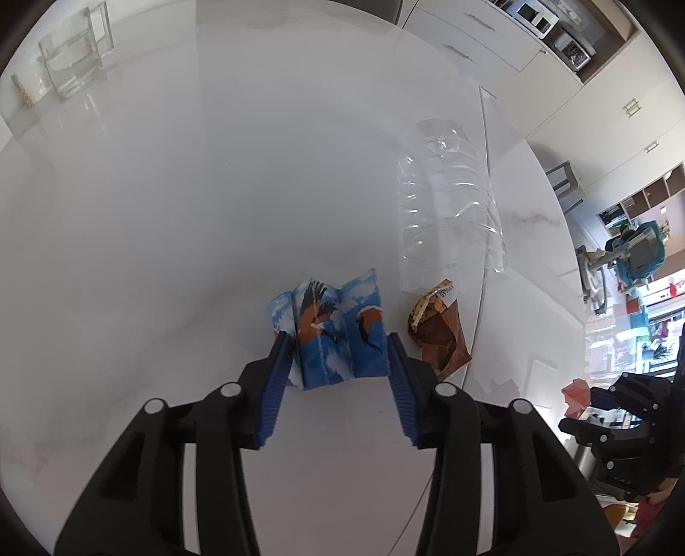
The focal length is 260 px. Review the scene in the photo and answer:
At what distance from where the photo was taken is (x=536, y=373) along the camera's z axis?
190mm

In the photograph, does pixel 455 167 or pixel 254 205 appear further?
pixel 254 205

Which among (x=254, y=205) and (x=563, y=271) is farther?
(x=563, y=271)

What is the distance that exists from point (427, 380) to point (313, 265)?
0.330ft

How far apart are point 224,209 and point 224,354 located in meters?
0.090

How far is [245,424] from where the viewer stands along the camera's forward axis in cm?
6.3

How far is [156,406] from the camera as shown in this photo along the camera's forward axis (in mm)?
60

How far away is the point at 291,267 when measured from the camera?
0.157 metres

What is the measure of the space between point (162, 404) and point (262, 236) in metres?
0.116

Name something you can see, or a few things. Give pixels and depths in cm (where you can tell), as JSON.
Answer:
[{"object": "brown wrapper", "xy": [441, 338], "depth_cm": 15.5}, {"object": "blue bird-print carton", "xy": [332, 332], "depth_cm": 10.4}, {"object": "clear plastic bottle", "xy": [450, 205]}]

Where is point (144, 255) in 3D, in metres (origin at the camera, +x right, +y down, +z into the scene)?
(-0.121, -0.015, 0.133)

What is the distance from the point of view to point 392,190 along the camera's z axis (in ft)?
0.636

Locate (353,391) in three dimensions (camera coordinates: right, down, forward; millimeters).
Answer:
(9, 66, 146)

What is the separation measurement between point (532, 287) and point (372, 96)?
10.11 inches

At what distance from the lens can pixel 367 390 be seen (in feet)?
0.487

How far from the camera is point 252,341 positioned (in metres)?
0.140

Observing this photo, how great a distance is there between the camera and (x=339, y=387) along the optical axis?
145 mm

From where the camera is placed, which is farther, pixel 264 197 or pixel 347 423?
pixel 264 197
